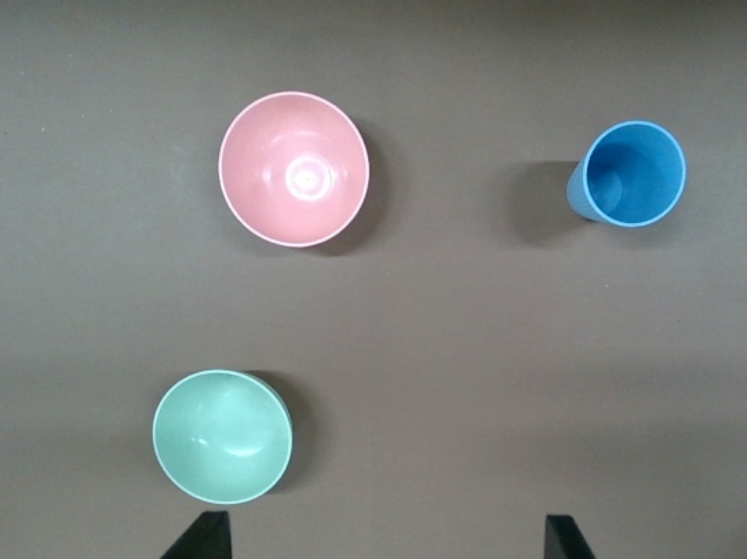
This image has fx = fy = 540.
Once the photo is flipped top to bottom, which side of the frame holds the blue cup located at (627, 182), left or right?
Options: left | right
right
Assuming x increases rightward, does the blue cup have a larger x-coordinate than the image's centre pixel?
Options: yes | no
yes
